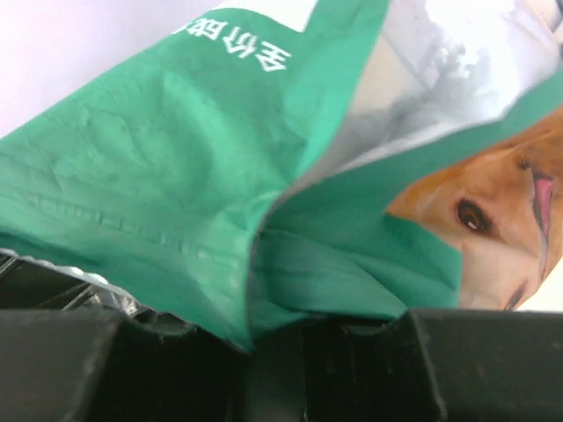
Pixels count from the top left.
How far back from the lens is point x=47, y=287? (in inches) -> 4.1 in
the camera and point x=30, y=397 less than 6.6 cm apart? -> yes
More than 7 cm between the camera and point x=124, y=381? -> no
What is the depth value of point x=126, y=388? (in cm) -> 3.6 cm
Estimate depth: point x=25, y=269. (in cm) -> 10.2 cm
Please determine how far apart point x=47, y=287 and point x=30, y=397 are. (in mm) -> 91 mm
